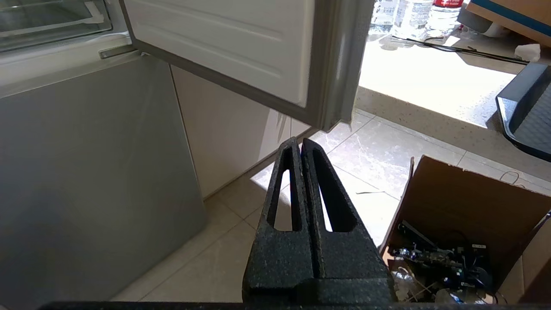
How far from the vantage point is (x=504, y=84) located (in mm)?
454

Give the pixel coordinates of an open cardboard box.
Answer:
(465, 206)

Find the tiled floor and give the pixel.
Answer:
[224, 241]

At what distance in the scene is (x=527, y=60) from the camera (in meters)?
0.526
